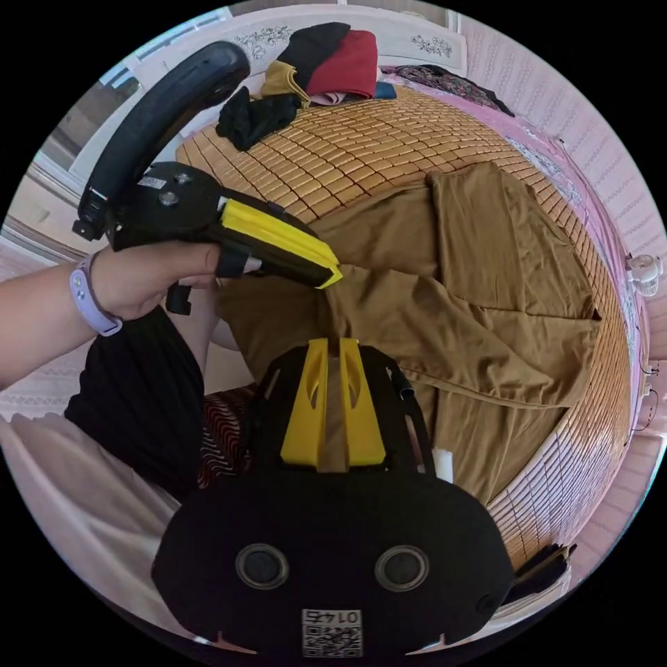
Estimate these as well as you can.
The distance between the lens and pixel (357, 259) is 16.5cm.
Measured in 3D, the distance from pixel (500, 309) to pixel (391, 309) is 11.4cm.
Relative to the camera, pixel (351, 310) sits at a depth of 15.8cm.
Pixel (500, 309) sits 14.7cm from the camera.
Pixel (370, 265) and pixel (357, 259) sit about 1.3cm from each other.
